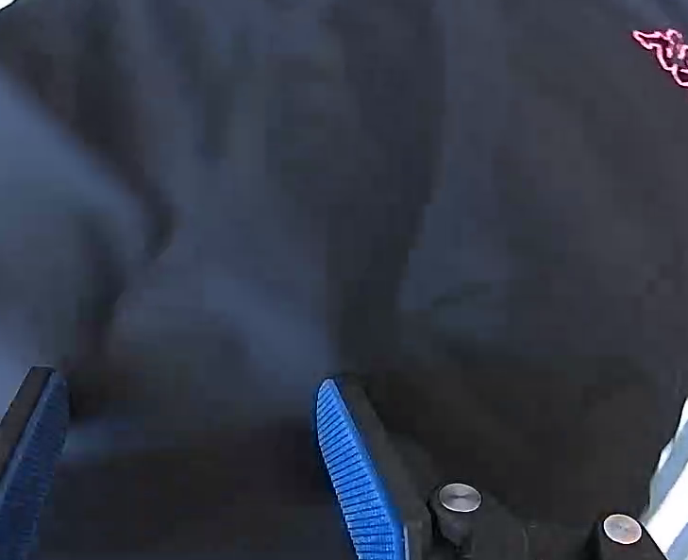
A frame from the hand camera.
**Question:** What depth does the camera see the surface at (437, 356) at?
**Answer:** 14.3 cm

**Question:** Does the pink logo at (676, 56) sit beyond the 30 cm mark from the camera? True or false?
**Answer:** False

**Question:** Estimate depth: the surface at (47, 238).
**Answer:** 12.3 cm

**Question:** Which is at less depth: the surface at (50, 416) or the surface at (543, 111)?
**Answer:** The surface at (50, 416)

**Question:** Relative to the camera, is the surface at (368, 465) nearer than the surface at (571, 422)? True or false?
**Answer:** True

